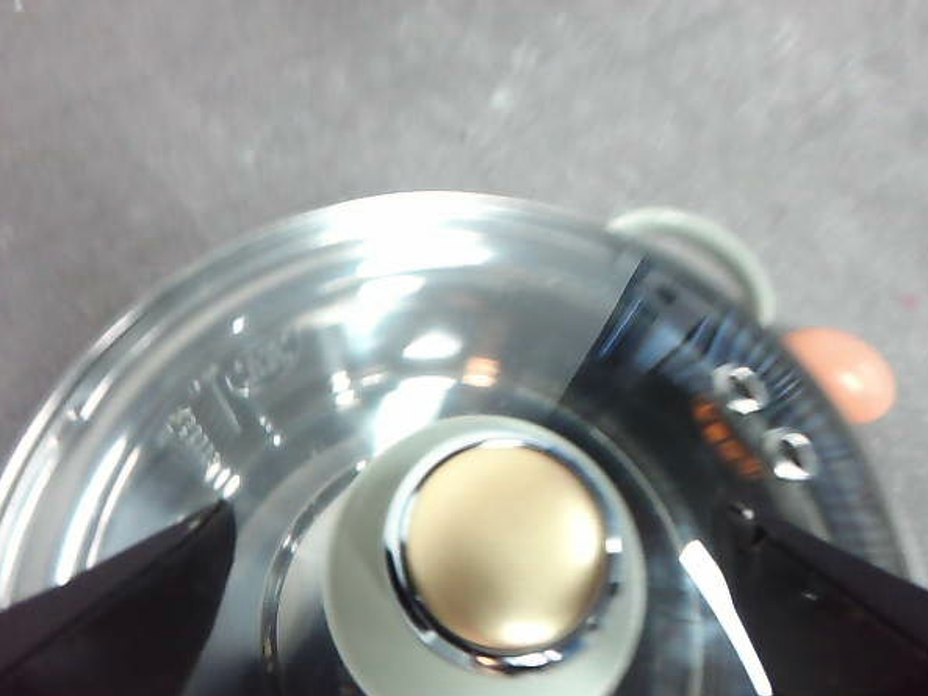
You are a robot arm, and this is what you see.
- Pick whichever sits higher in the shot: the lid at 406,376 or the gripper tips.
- The lid at 406,376
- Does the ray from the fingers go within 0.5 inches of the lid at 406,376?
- No
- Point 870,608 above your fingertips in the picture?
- No
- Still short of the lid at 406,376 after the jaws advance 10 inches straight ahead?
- No
